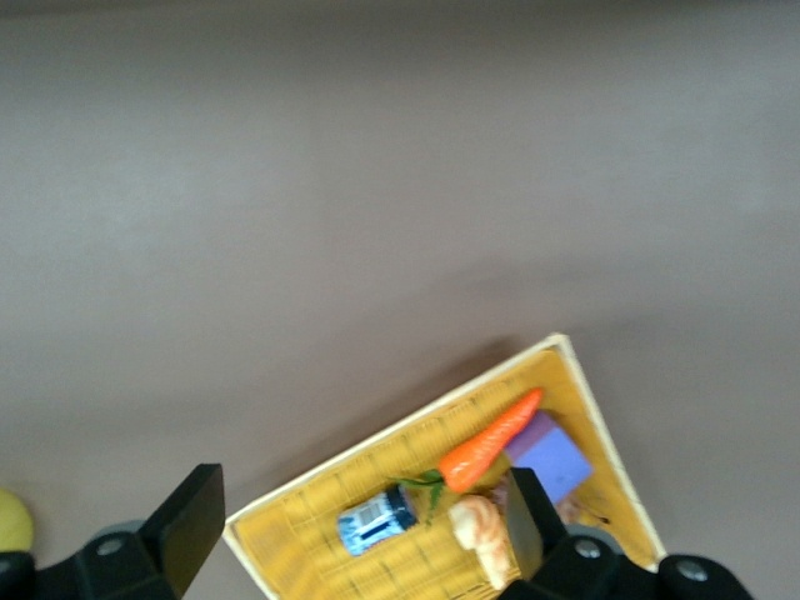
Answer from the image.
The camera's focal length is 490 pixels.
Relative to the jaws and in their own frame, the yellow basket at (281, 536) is 11.9 centimeters to the left, 23.8 centimeters down and 33.8 centimeters forward.
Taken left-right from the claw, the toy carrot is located 8.5 centimeters to the right.
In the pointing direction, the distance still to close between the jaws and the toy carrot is 33.0 centimeters.
